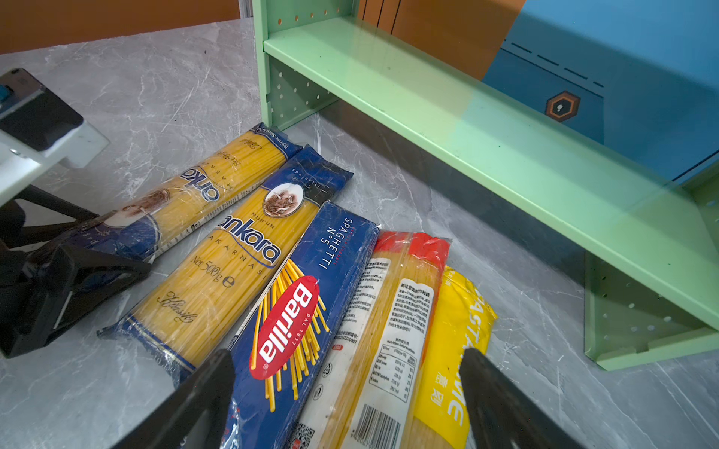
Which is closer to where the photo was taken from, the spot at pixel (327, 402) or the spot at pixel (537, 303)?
The nearer one is the spot at pixel (327, 402).
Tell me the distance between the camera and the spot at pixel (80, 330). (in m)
The depth is 0.206 metres.
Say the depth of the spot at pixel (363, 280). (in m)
0.260 metres.
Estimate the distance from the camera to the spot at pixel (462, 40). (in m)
Its depth is about 0.455 metres.
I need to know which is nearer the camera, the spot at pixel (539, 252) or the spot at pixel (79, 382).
That's the spot at pixel (79, 382).
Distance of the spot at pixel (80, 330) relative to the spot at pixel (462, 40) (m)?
Best guess: 0.625 metres.
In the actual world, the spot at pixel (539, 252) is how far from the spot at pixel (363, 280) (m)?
Around 0.284 metres.
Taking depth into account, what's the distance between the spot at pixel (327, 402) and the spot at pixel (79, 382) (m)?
Close to 0.186 metres.
